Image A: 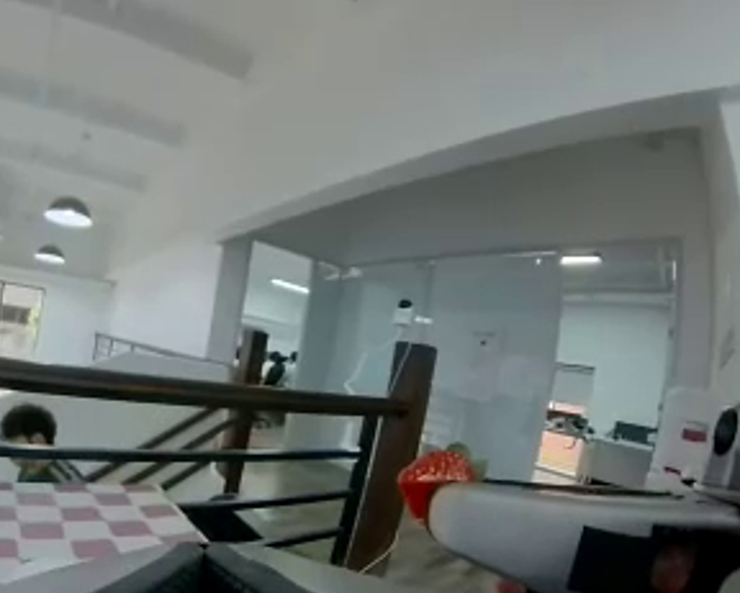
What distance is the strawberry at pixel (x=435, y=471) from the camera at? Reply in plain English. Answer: The camera is separated from the strawberry at pixel (x=435, y=471) by 0.15 m.
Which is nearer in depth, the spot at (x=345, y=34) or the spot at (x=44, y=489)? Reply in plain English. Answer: For the spot at (x=345, y=34) versus the spot at (x=44, y=489), closer to the camera is the spot at (x=44, y=489).
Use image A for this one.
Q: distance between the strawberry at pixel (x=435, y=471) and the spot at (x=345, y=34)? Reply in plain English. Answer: The straight-line distance between the strawberry at pixel (x=435, y=471) and the spot at (x=345, y=34) is 3.09 m.
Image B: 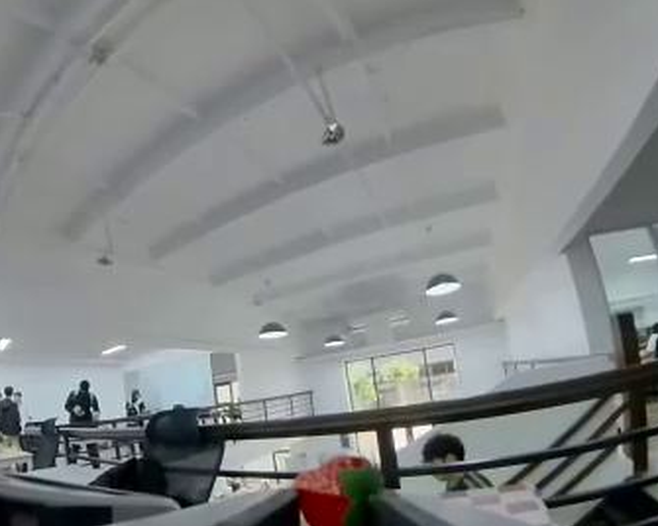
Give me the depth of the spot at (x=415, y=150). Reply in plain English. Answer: The camera is separated from the spot at (x=415, y=150) by 3.44 m.
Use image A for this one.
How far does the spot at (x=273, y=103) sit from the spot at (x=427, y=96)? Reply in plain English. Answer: Measured point to point, the spot at (x=427, y=96) and the spot at (x=273, y=103) are 1.58 m apart.
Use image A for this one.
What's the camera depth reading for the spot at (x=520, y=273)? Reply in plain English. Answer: The estimated depth of the spot at (x=520, y=273) from the camera is 3.66 m.
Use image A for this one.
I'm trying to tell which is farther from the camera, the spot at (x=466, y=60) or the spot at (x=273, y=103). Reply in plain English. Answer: Of the spot at (x=466, y=60) and the spot at (x=273, y=103), the one farther from the camera is the spot at (x=273, y=103).
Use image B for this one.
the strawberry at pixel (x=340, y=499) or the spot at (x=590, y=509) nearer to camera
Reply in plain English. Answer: In the comparison between the strawberry at pixel (x=340, y=499) and the spot at (x=590, y=509), the closer to the camera is the strawberry at pixel (x=340, y=499).
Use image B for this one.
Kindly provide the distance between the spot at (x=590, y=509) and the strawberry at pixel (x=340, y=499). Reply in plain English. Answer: The distance of the spot at (x=590, y=509) from the strawberry at pixel (x=340, y=499) is about 2.79 m.
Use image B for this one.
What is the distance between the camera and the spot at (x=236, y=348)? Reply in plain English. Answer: Along the camera's viewing axis, the spot at (x=236, y=348) is 5.71 m out.
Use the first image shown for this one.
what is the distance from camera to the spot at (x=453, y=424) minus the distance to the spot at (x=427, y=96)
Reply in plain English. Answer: The front-to-back separation from the spot at (x=427, y=96) back to the spot at (x=453, y=424) is 1.60 m.
